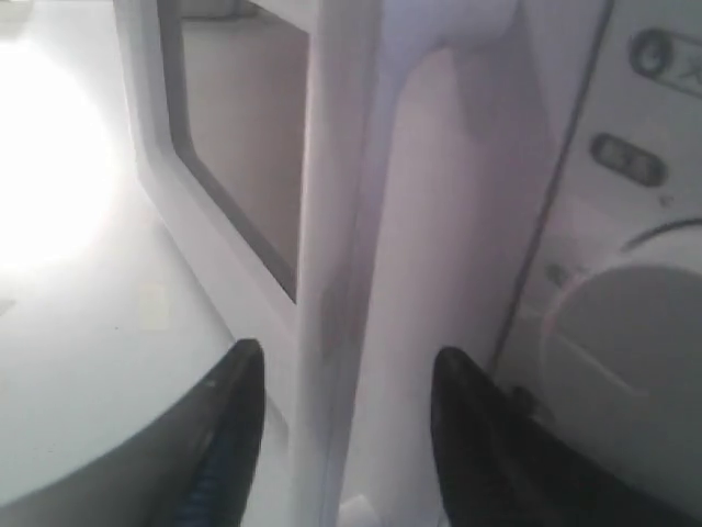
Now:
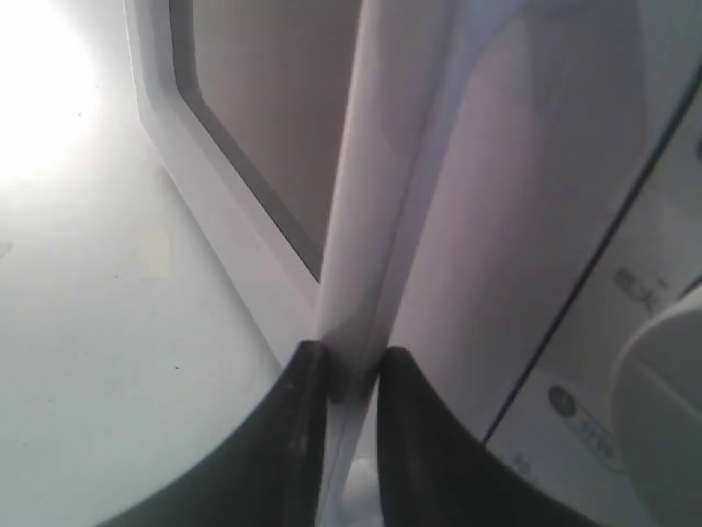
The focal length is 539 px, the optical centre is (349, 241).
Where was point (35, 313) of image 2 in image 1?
[24, 361]
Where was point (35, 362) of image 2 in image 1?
[24, 407]
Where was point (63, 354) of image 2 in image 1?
[50, 397]
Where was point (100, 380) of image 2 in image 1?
[86, 419]
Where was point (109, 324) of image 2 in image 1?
[95, 367]
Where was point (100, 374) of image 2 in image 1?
[86, 414]
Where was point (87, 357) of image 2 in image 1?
[73, 399]
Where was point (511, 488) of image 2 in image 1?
on the gripper
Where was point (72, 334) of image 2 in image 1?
[60, 378]
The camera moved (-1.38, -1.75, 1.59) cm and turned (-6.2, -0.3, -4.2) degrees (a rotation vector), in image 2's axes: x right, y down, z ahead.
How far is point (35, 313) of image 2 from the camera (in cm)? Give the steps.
In image 1: (24, 361)
Lens distortion: small
Corrected for the turn = (24, 361) rotated by (6.2, 0.3, 4.2) degrees = (27, 277)
Parallax in y = 277 - 313 = -36 px
Pixels from centre = 277 - 241 = 36 px
Depth = (focal length * move down - pixels from centre * move ahead) / parallax = (539 * (-1.75) - 36 * 1.59) / (-36) = (-943.25 - 57.24) / (-36) = -1000.49 / (-36) = 27.8 cm
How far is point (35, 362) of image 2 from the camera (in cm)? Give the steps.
In image 1: (24, 407)
Lens distortion: small
Corrected for the turn = (24, 407) rotated by (6.2, 0.3, 4.2) degrees = (27, 321)
Parallax in y = 321 - 362 = -41 px
Pixels from centre = 321 - 241 = 80 px
Depth = (focal length * move down - pixels from centre * move ahead) / parallax = (539 * (-1.75) - 80 * 1.59) / (-41) = (-943.25 - 127.2) / (-41) = -1070.45 / (-41) = 26.1 cm
